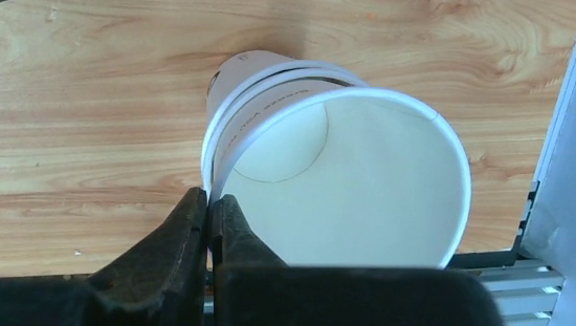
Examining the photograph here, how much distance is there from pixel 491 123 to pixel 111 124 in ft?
0.932

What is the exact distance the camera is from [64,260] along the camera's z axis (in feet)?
1.036

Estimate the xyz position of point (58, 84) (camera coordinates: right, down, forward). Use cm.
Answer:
(-14.6, -5.0, 26.6)

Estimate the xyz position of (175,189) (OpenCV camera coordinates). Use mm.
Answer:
(-82, 19, 317)

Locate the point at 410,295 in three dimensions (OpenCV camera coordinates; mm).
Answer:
(9, 10, 35)

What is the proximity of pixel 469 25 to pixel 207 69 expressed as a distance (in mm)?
186

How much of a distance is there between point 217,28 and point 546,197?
1.171 feet

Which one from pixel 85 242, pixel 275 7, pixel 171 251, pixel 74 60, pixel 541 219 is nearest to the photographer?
pixel 171 251

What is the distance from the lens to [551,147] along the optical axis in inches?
16.91

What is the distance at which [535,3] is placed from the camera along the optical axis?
1.100 ft

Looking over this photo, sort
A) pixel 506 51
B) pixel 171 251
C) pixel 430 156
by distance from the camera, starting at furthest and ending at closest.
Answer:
pixel 506 51 > pixel 430 156 > pixel 171 251

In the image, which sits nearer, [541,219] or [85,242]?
[85,242]

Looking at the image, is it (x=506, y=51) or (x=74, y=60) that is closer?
(x=74, y=60)

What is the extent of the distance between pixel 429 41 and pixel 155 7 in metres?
0.189

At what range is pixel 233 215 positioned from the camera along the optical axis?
0.378ft

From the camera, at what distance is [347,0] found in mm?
297

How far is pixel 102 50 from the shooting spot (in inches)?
10.47

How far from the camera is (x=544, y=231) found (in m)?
0.469

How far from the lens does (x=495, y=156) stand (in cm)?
38.1

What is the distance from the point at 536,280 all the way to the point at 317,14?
333 millimetres

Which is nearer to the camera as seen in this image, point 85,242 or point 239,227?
point 239,227

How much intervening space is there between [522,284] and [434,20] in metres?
0.273

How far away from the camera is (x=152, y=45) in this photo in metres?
0.273
